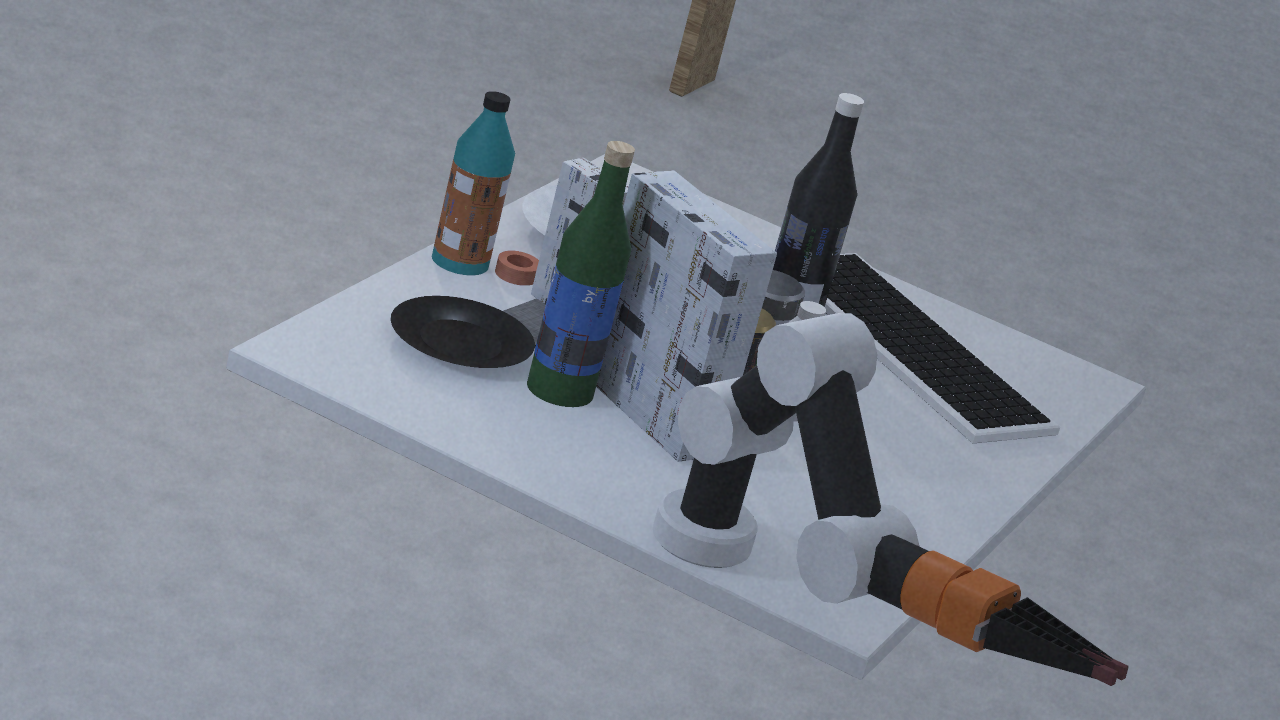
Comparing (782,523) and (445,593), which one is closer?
(782,523)

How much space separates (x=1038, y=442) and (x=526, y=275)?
0.633m

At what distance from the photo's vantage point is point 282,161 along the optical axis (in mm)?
5279

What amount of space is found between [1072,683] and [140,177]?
186.0cm

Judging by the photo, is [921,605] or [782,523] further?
[782,523]

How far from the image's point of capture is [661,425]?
126.04 inches

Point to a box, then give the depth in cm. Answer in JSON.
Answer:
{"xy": [680, 303], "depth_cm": 315.4}

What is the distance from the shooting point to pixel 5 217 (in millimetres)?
4835

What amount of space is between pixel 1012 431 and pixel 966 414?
0.057 metres

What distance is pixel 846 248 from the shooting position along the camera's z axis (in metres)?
5.522

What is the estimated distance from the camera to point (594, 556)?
14.170ft

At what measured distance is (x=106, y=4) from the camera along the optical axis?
573.0 cm

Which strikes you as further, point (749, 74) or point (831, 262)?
point (749, 74)

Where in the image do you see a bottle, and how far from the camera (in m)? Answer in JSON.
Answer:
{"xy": [476, 191], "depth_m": 3.424}

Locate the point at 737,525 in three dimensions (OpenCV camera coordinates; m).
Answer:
(0.100, 0.170, 3.026)

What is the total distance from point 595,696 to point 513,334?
0.822 metres

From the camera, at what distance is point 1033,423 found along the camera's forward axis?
3444 mm

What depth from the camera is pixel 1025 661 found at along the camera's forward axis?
4.341m

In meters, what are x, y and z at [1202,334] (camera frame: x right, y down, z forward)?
(1.062, -0.048, 5.555)
